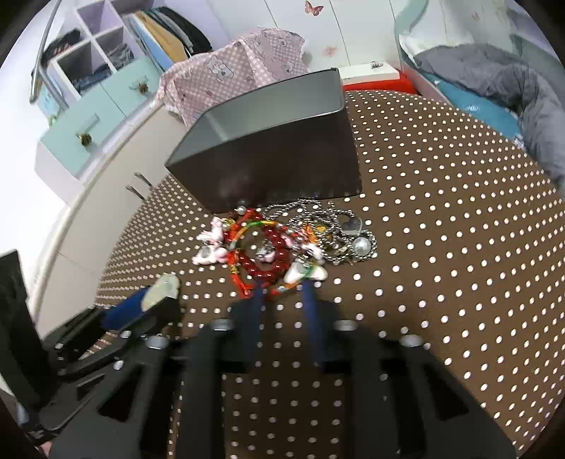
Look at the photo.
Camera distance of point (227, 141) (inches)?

approximately 5.0in

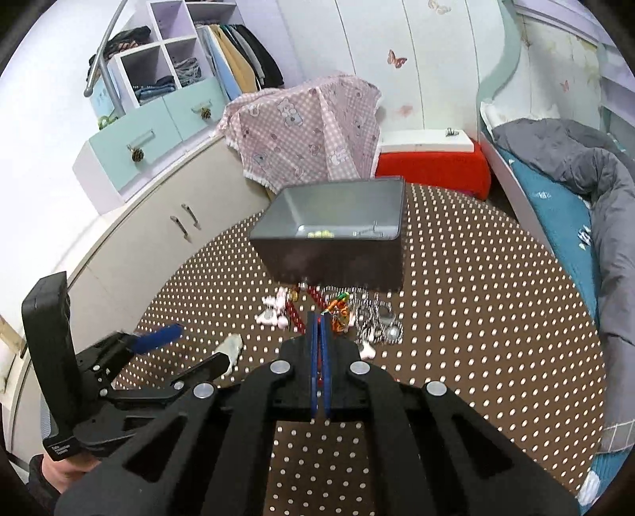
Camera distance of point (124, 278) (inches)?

approximately 23.0in

